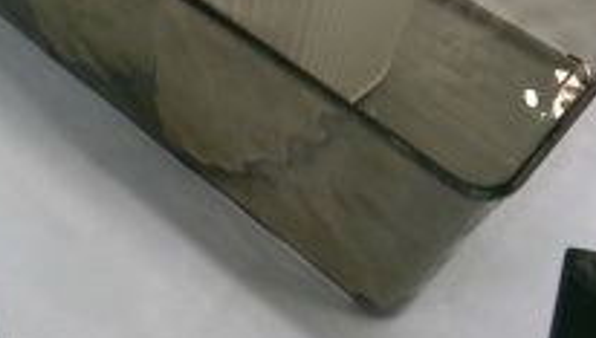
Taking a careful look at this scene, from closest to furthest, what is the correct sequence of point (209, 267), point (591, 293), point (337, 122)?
point (591, 293) < point (337, 122) < point (209, 267)

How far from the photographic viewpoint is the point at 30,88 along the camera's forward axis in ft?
0.759

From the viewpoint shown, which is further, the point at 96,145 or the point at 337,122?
the point at 96,145

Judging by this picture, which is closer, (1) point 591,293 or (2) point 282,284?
(1) point 591,293

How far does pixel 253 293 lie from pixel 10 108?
115mm

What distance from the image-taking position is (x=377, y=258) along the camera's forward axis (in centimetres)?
17.7

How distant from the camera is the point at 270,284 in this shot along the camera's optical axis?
20.2cm

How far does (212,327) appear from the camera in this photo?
7.48 inches

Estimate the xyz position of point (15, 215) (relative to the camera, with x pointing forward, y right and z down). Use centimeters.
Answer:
(20.1, -9.5, 1.5)

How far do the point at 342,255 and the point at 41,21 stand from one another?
138 millimetres

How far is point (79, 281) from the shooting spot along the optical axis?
19.1 centimetres

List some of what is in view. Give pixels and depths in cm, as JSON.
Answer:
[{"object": "tray", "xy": [299, 203], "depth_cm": 18.6}]

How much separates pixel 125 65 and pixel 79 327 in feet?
0.281

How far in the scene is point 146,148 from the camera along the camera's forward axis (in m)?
0.223

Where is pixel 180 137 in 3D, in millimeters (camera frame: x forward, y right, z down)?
(209, -39, -11)

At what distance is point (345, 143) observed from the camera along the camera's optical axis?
6.00 inches

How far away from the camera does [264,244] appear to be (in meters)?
0.209

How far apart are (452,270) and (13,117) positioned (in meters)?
0.165
